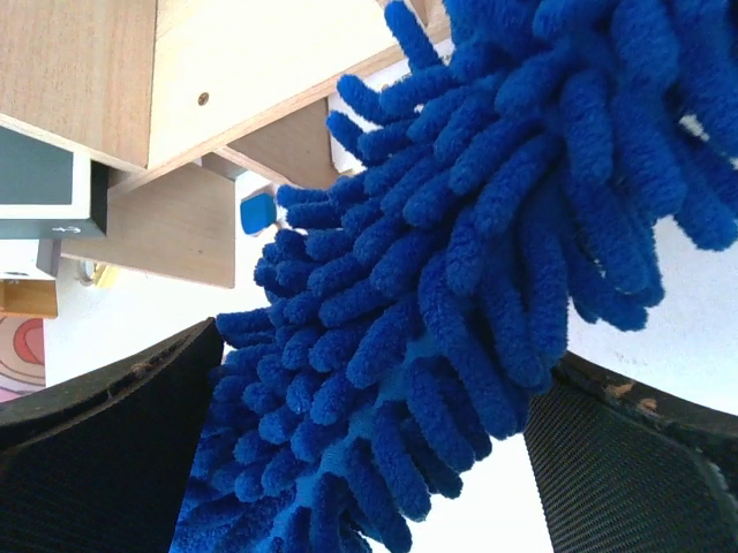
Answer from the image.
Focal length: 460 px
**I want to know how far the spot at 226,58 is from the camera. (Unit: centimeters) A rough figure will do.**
Roughly 25 centimeters from the viewpoint.

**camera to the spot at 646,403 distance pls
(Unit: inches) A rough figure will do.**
Estimated at 3 inches.

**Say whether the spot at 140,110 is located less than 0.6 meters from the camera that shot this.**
Yes

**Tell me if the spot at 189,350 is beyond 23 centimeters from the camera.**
No

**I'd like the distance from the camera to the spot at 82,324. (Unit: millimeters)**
I'd say 758 millimeters.

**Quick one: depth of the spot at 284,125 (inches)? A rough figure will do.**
The depth is 12 inches.

